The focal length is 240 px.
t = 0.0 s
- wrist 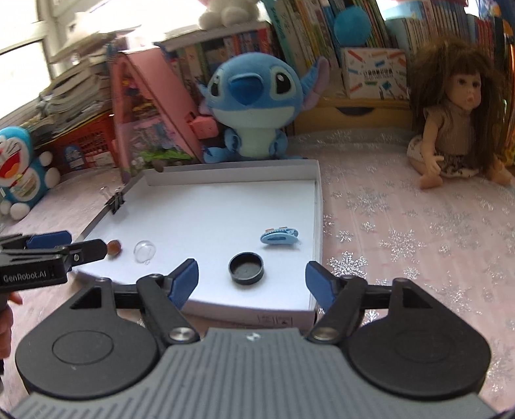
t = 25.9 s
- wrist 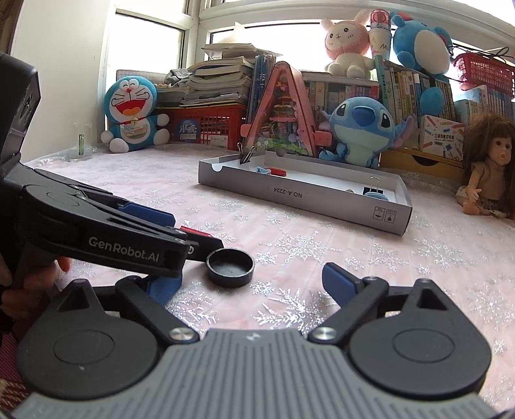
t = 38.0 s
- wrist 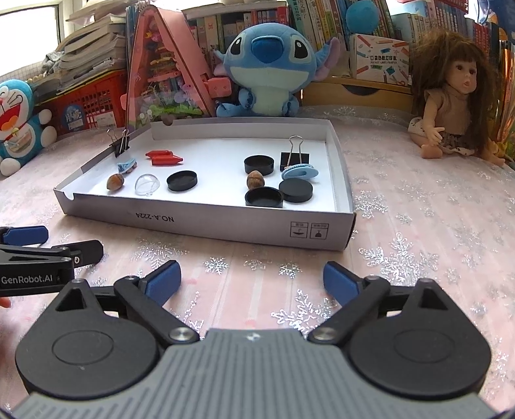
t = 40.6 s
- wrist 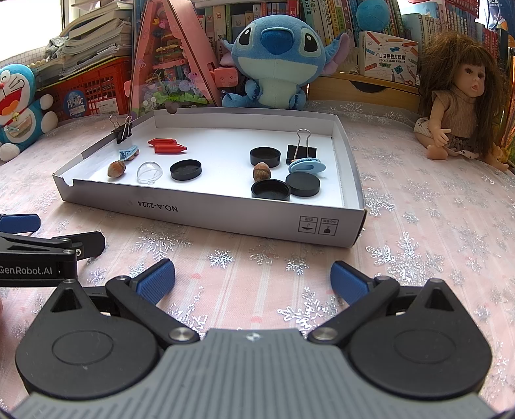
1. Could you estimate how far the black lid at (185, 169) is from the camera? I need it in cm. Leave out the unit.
25.0
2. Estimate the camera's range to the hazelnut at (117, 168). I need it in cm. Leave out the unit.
24.2
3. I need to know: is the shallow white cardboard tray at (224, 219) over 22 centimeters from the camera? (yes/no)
no
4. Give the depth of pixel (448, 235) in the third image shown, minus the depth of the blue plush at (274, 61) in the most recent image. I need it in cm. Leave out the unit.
-12.9
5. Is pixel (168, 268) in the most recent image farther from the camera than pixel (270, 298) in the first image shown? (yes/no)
no
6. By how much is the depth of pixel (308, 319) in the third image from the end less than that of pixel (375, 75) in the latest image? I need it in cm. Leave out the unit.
25.0
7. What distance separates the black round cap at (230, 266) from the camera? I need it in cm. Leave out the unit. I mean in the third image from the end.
17.3
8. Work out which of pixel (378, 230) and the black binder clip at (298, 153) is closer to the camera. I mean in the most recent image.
pixel (378, 230)
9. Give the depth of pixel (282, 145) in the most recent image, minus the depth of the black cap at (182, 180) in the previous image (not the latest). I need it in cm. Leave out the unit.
5.4
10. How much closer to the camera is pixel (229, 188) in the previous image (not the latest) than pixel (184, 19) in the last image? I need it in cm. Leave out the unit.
4.0
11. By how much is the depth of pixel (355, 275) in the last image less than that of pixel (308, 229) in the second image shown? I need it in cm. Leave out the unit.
14.3
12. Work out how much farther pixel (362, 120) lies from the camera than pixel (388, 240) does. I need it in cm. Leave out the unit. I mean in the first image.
15.9
